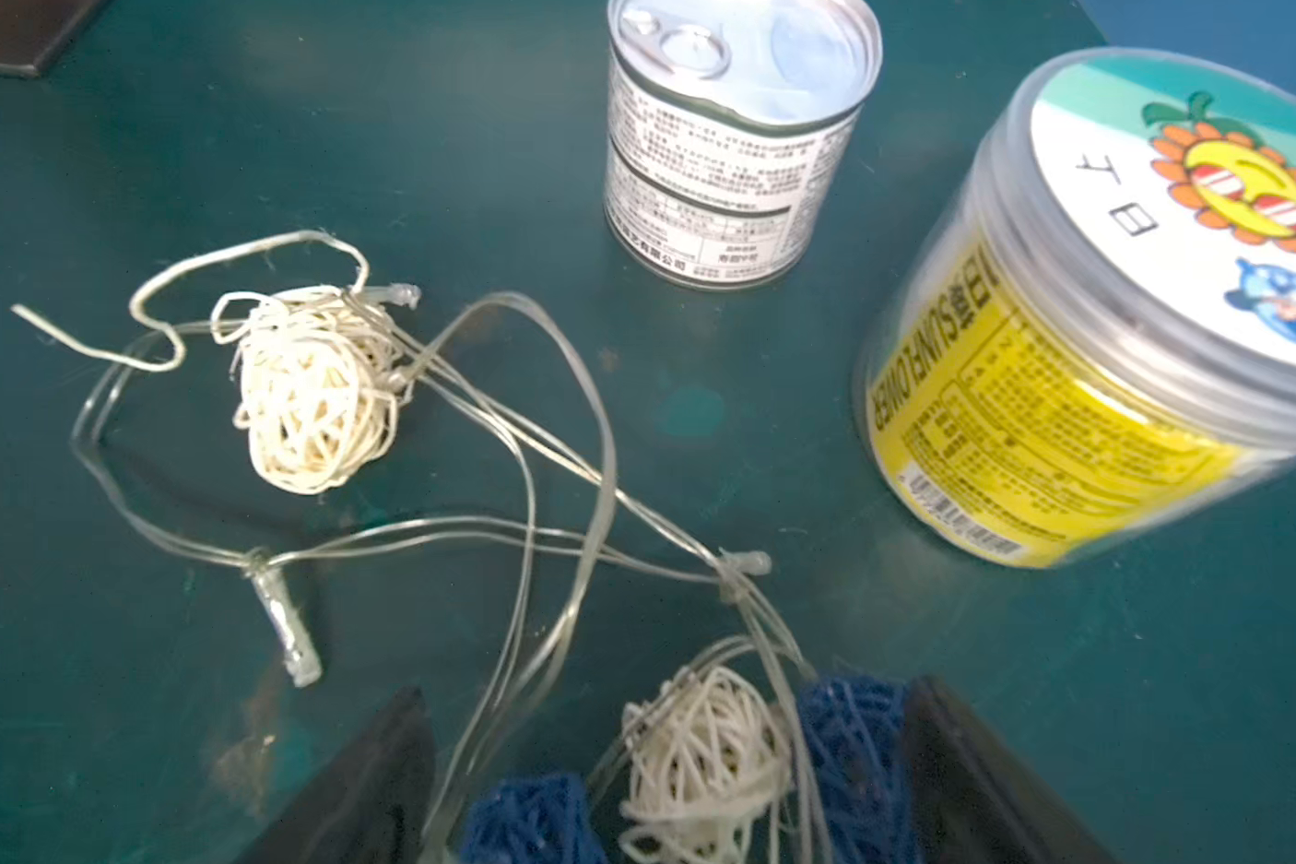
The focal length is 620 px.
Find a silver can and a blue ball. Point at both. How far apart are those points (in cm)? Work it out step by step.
Silver can: at (741, 39), depth ≈ 17.8 cm
Blue ball: at (538, 808), depth ≈ 11.4 cm
Difference across the image ≈ 17.1 cm
Depth difference = 17.8 - 11.4 = 6.4 cm
Total distance = √(difference across the image² + depth difference²) = √(17.1² + 6.4²) = 18.3 cm
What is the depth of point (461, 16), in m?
0.270
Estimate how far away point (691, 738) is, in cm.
12.0
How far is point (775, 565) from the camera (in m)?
0.164
